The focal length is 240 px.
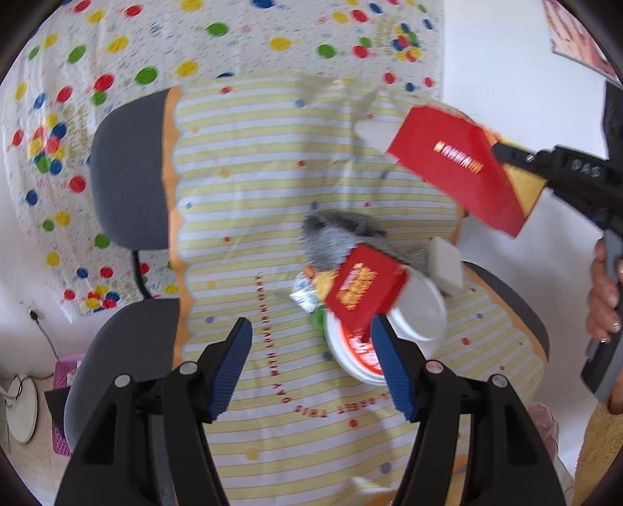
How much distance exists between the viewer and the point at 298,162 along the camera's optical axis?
32.7 cm

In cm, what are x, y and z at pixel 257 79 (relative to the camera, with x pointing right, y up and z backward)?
(-8.4, 28.1, -28.2)

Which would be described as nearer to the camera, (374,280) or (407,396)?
(407,396)

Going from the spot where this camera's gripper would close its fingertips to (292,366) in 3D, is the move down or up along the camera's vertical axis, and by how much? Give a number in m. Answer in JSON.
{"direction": "down", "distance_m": 0.095}

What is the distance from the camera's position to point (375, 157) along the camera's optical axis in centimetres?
36.8

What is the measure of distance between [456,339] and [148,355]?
1.535 ft

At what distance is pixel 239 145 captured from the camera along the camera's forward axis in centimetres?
30.6

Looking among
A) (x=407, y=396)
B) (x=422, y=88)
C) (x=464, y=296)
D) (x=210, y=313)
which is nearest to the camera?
(x=407, y=396)

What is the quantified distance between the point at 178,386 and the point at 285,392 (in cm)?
21.7

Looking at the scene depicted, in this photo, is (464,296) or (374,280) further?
(464,296)

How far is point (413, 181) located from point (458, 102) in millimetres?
544

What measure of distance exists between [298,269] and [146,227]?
277 mm

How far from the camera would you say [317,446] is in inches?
7.62

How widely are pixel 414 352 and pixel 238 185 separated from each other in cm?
31.9

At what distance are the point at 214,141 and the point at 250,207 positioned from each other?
117mm

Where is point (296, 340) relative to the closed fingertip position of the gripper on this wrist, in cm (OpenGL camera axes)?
(-2.1, -7.0, -18.0)

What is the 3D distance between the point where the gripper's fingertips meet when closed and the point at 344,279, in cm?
11.9

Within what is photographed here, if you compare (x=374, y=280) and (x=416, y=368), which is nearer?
(x=416, y=368)

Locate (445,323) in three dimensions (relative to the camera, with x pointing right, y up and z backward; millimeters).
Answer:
(154, -70, -240)

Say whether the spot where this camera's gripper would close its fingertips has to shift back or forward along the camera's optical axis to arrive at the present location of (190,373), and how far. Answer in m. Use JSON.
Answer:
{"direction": "back", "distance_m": 0.063}

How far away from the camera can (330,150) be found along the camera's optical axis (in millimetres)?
336

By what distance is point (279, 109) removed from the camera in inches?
11.65

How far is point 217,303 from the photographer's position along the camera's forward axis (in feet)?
1.216

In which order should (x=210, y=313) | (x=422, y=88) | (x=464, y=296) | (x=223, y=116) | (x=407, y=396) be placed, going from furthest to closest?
(x=422, y=88), (x=464, y=296), (x=210, y=313), (x=223, y=116), (x=407, y=396)

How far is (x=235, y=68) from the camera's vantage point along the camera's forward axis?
38.1 cm

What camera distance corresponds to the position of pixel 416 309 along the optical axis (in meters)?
0.230

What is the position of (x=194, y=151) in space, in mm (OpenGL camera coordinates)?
(-173, 166, -298)
